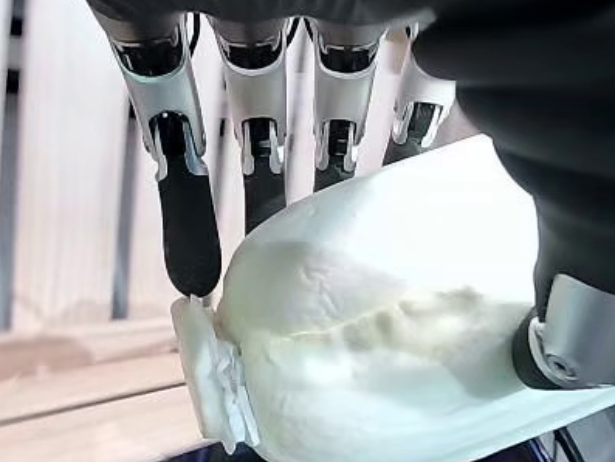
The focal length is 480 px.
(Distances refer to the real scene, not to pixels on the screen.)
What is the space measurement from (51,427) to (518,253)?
0.234 metres

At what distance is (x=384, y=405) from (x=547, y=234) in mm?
50

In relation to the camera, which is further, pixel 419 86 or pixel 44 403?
pixel 44 403

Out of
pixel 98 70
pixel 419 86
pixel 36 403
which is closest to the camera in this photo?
pixel 419 86

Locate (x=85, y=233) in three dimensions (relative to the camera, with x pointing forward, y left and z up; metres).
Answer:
(0.330, 0.150, -0.002)

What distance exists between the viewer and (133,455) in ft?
0.767

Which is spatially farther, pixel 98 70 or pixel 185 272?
pixel 98 70

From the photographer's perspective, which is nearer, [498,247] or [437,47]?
[437,47]

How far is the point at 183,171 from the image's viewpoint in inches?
5.34

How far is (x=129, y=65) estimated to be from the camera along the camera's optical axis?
0.117m

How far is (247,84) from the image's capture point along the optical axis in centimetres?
14.1

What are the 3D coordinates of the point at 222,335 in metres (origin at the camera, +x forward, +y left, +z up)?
(0.116, 0.021, -0.025)

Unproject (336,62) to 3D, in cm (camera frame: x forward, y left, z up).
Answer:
(13.2, -0.8, 4.4)

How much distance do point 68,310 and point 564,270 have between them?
0.321 metres

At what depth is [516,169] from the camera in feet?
0.228

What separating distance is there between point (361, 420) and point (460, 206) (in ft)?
0.185

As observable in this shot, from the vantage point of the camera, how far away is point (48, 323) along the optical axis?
314 millimetres

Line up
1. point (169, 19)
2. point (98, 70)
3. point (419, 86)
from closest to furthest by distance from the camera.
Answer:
point (169, 19)
point (419, 86)
point (98, 70)

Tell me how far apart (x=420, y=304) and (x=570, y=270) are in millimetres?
34

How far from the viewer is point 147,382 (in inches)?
11.55

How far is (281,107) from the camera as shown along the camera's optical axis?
0.152 m

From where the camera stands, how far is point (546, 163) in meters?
0.064

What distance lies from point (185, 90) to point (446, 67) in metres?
0.079
